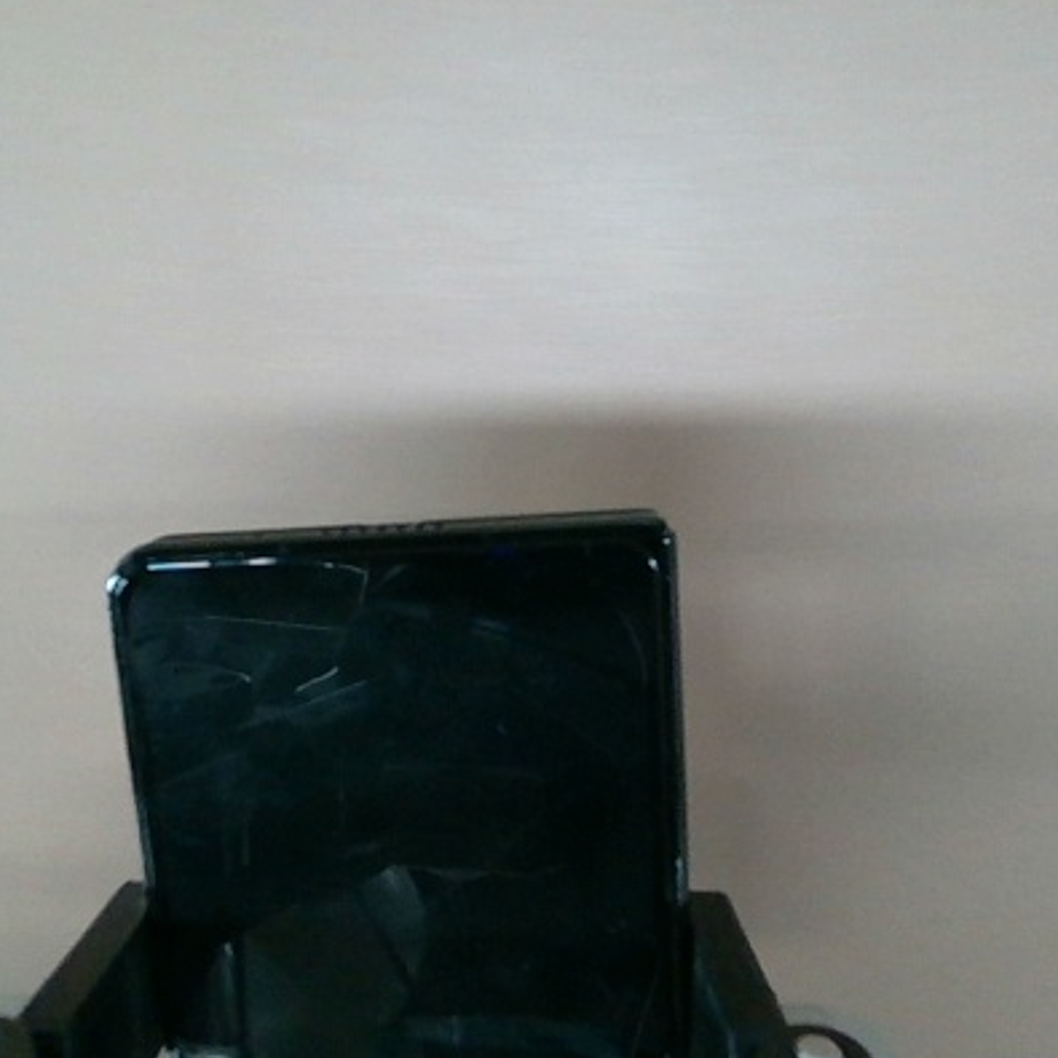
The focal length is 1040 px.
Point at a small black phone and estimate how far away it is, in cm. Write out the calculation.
Pixel: (408, 756)
Endpoints: (145, 856), (683, 834)
Size in the image = √((683 - 145)² + (856 - 834)²) = 538 px
Real size ≈ 6.9 cm
Distance = focal length × real size / size in the image = 1040 × 6.9 / 538 = 13.3 cm
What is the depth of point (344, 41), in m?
0.195
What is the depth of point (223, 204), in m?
0.203
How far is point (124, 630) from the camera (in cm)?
13.0
